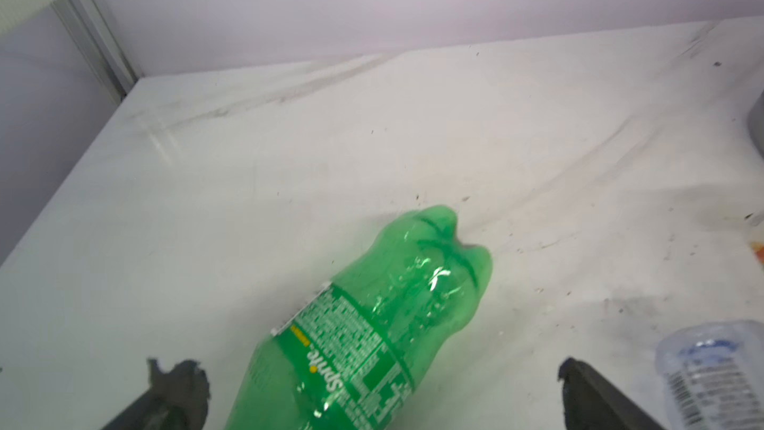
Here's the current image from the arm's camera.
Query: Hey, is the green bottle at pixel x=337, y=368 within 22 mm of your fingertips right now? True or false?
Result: False
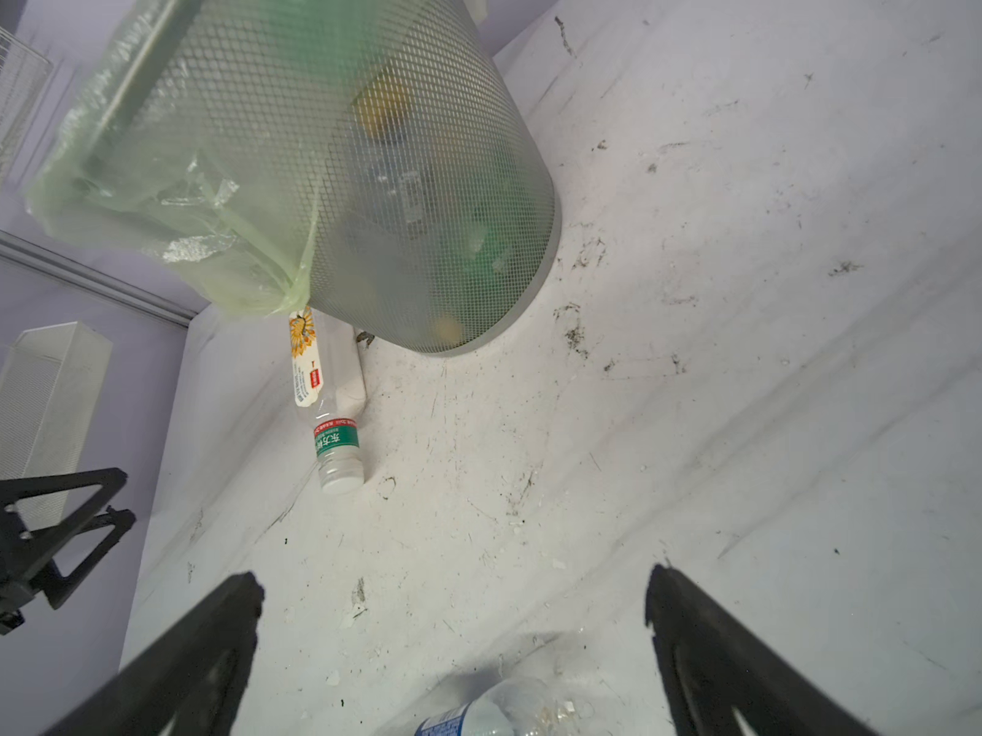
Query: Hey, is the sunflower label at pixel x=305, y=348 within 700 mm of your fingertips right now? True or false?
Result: True
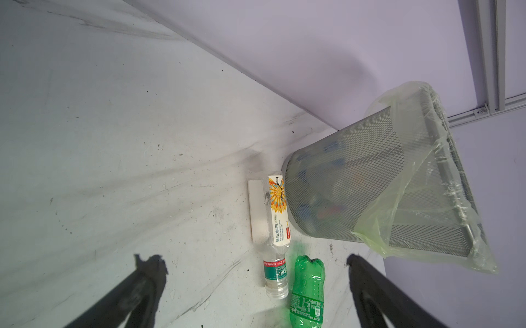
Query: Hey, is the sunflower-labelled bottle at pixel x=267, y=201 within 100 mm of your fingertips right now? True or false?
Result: False
